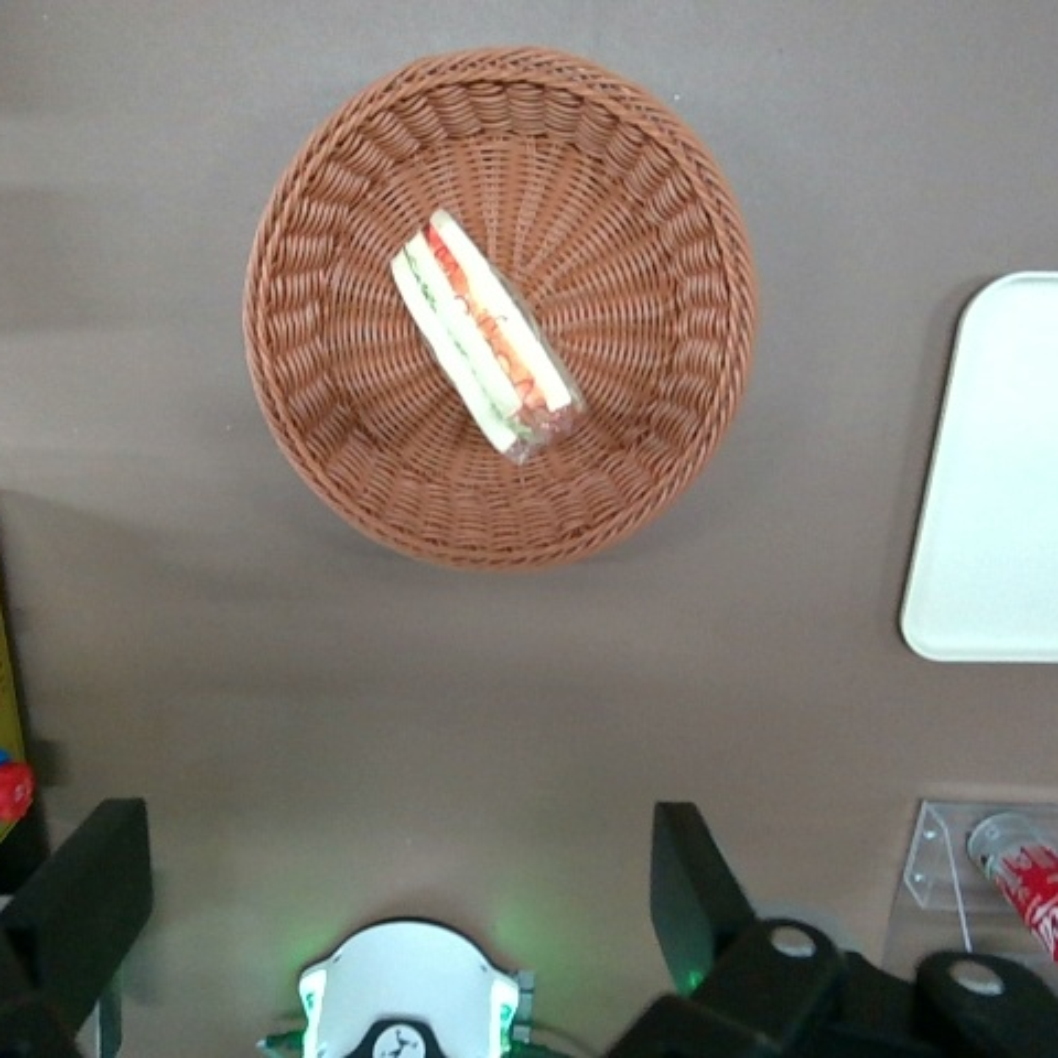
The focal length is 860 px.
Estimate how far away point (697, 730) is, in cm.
64.8
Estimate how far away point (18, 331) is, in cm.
55.2
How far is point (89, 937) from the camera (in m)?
0.124
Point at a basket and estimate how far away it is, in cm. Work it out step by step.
Pixel: (580, 186)
Endpoints: (500, 49), (500, 567)
Apparent size = 567 − 49 = 518 px
Actual size ≈ 28.7 cm
Distance from the camera = focal length × actual size ÷ apparent size = 860 × 28.7 ÷ 518 = 47.6 cm
